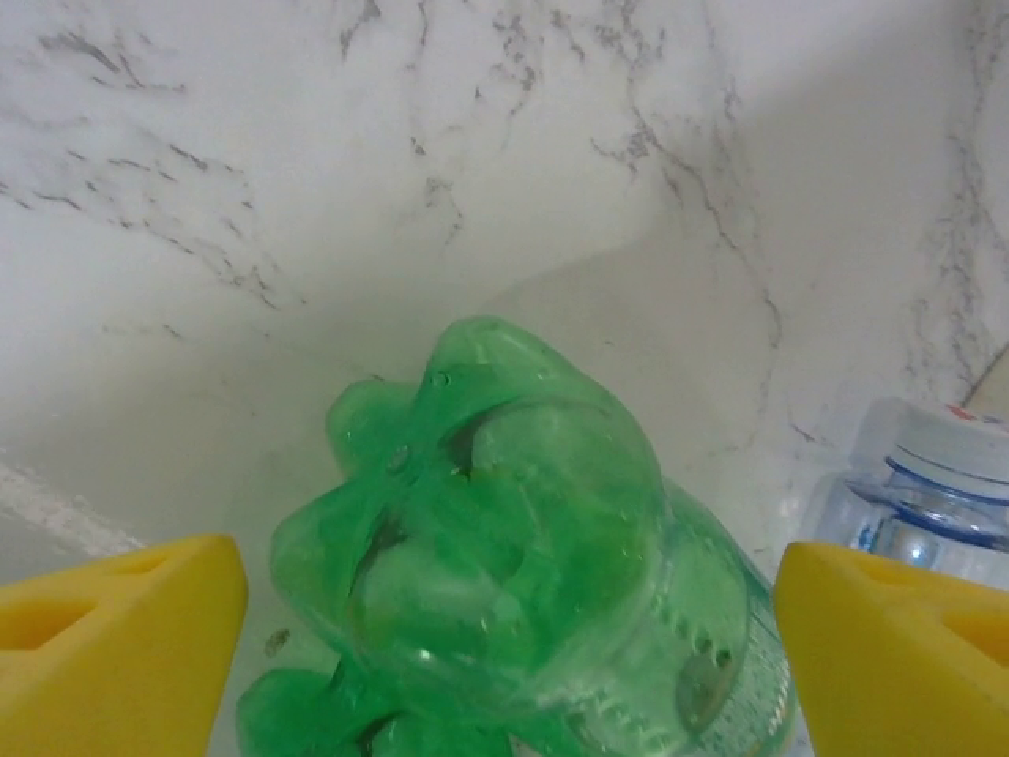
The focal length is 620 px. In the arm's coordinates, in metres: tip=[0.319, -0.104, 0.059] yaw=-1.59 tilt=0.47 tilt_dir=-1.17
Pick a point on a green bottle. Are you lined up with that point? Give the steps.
Green bottle: pixel (505, 536)
Spot straight below the gripper: (508, 568)
Error right in the picture: about -0.004 m
Error up in the picture: about 0.011 m
Picture right, in the arm's axes = (cos(yaw), sin(yaw)) = (cos(-1.59), sin(-1.59)) = (-0.019, -1.000)
Picture up, in the arm's axes = (-sin(yaw), cos(yaw)) = (1.000, -0.019)
Move = error right * picture right + error up * picture up = -0.004 * (-0.019, -1.000) + 0.011 * (1.000, -0.019) = (0.011, 0.004) m
Goal = tip + move = (0.319, -0.104) + (0.011, 0.004) = (0.330, -0.100) m
Distance to move = sqrt(0.011^2 + 0.004^2) = 0.012 m
Lined up (within 0.02 m)? 0.012 < 0.02, so yes
